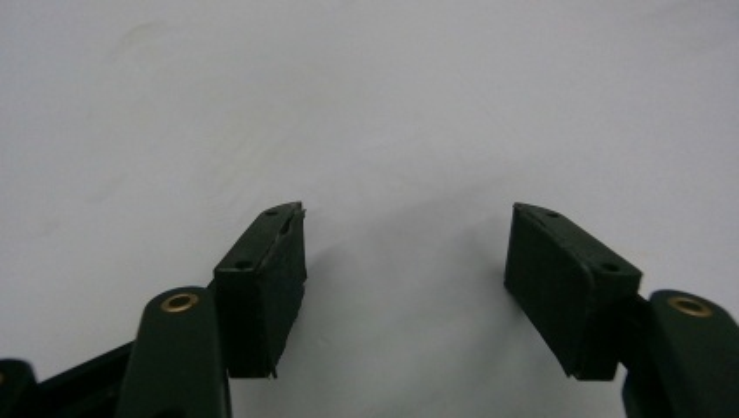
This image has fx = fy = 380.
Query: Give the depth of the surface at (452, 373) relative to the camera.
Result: I'd estimate 96 mm.
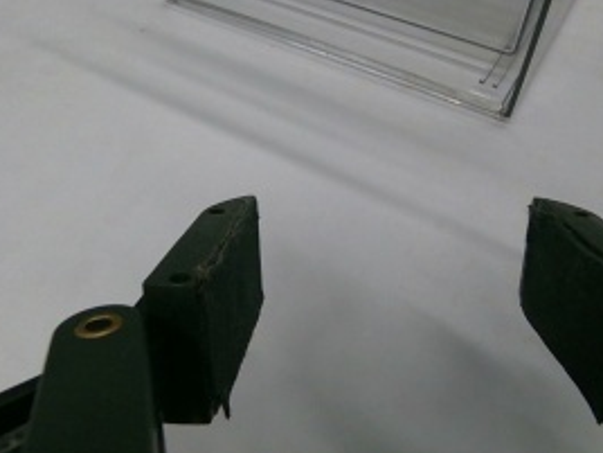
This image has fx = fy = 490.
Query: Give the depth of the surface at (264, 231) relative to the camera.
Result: I'd estimate 147 mm.
